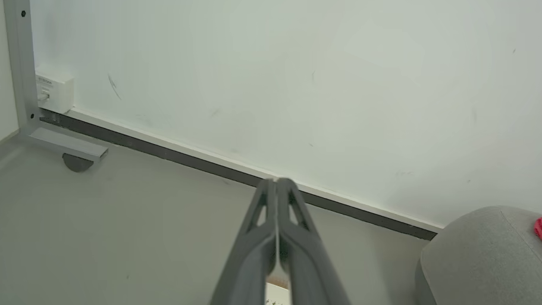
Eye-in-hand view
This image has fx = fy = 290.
Prompt: How far from the camera would you say the spot at pixel (108, 107) is? Tell me briefly.
Response: 795 mm.

Prompt: So how far away from us is the spot at pixel (316, 122) in this picture? Answer in a sentence.
Response: That's 786 mm.

Prompt: Please compare the spot at pixel (194, 177) and the spot at pixel (450, 43) and say which is nearer to the camera. Answer in a sentence.
Response: The spot at pixel (450, 43) sits closer.

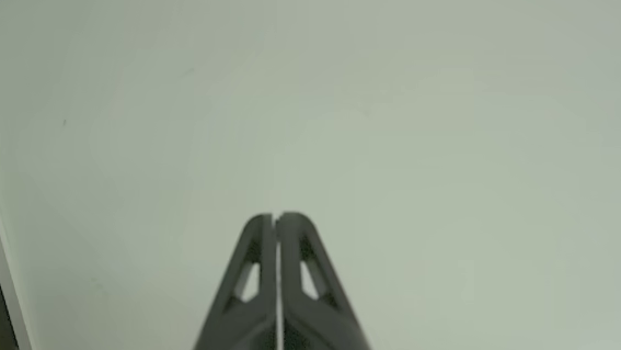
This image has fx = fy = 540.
Prompt: How far from the camera would you say the spot at pixel (540, 271) is? Tell me briefly.
Response: 867 mm.

Prompt: So how far away from us is the spot at pixel (290, 144) in this picture? Answer in a sentence.
Response: That's 755 mm.

Prompt: Please compare the spot at pixel (198, 221) and the spot at pixel (146, 72) and say which is nearer to the camera. Answer in a sentence.
Response: The spot at pixel (146, 72) sits closer.

